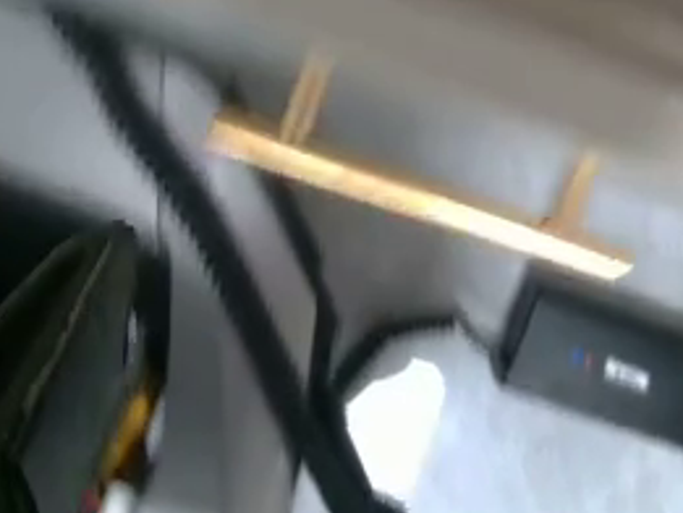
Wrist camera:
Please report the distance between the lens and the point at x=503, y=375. The depth is 0.759 metres.
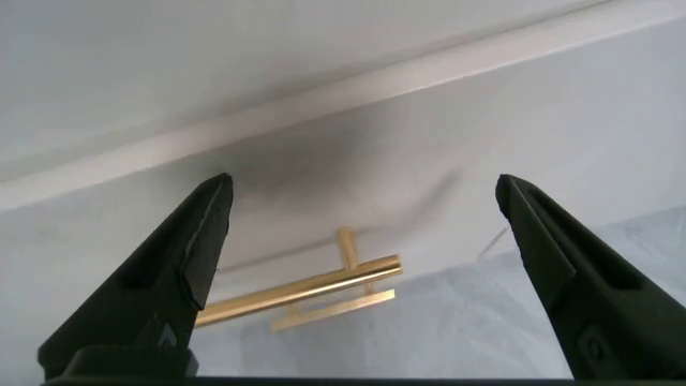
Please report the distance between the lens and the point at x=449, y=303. The depth is 0.618 metres.
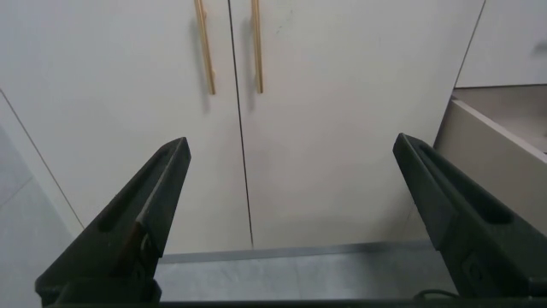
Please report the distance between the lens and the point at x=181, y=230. The depth is 0.691 metres.
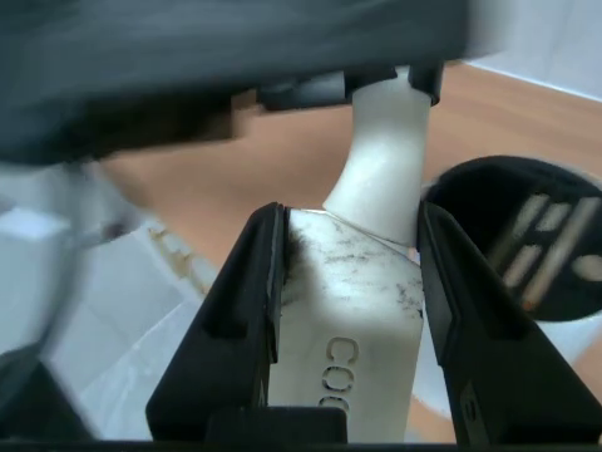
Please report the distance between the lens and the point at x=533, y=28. The depth is 0.637 metres.
